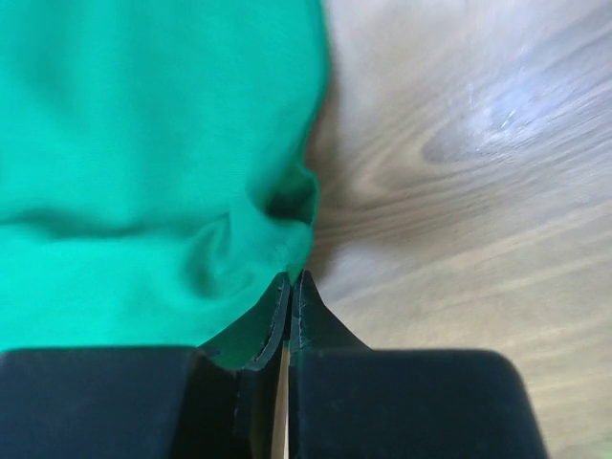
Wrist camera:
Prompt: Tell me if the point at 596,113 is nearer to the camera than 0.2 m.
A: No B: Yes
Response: B

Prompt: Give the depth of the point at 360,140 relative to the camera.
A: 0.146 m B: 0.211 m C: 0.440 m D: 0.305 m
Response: A

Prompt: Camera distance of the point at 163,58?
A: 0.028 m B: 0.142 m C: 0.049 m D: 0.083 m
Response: B

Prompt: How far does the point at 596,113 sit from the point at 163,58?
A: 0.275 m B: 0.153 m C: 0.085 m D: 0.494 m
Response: B

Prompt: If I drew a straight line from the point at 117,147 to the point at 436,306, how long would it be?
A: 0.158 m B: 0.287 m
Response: A

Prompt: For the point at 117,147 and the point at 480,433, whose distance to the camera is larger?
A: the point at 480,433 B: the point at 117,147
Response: B

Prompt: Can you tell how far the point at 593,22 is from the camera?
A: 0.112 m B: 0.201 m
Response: A

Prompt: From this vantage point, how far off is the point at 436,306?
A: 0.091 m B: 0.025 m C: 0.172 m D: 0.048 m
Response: C

